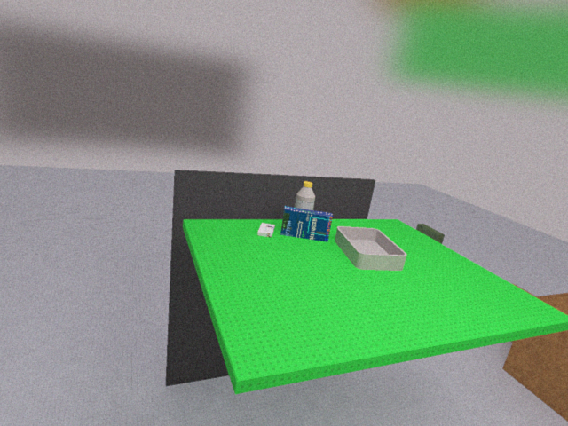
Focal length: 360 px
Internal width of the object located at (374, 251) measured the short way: 14.0 centimetres
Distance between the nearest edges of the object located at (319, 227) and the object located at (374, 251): 2.2 centimetres
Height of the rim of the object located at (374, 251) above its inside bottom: 4.2 centimetres
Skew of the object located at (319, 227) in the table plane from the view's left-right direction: 4 deg
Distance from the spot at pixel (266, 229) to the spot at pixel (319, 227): 16.7 centimetres
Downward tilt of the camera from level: 18 deg
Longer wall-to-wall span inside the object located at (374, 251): 19.7 centimetres
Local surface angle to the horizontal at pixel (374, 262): 90 deg
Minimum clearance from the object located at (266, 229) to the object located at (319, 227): 2.4 centimetres
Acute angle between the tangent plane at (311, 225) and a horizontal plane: 90 deg
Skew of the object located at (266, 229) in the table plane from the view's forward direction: 2 deg
